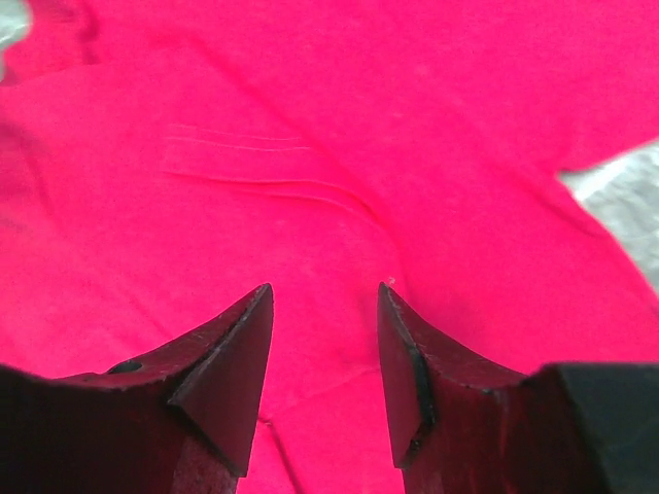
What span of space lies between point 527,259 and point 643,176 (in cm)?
6.8

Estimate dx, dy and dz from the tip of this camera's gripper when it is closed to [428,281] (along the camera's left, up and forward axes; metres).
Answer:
(-0.051, 0.000, 0.055)

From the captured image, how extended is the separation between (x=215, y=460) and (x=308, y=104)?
163 mm

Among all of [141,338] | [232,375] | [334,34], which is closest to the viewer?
[232,375]

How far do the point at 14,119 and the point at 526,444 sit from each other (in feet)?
0.883

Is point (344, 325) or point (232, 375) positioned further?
point (344, 325)

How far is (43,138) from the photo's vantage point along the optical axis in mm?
211

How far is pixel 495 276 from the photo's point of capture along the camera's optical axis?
0.201 metres

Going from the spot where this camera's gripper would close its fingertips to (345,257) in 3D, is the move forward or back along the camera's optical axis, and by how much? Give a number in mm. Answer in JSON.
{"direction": "forward", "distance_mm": 57}

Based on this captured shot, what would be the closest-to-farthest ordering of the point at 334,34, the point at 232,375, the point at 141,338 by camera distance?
the point at 232,375 → the point at 334,34 → the point at 141,338

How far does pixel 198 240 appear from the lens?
21.0 centimetres

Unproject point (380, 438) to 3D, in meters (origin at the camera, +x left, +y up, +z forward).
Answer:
(-0.023, -0.104, 0.215)

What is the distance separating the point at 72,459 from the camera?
44 millimetres

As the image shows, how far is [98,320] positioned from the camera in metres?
0.218

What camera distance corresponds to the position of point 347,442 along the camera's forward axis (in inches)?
8.50

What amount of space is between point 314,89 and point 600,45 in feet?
0.443

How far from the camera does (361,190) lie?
0.202m

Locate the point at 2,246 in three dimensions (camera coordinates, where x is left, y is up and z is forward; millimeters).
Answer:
(183, -1, 219)

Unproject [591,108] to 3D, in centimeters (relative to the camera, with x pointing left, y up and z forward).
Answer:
(-11.9, 6.4, 18.8)

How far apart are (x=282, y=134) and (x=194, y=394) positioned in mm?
154

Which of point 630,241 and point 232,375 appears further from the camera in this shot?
point 630,241

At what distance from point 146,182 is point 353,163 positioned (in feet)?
0.354

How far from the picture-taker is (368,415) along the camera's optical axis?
0.702 feet

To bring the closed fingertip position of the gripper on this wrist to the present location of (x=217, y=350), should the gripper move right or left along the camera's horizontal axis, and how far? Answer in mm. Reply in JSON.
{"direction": "left", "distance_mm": 20}

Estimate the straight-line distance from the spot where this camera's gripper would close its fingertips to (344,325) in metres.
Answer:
0.066

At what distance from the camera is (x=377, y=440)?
0.215 meters

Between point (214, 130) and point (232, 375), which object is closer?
point (232, 375)
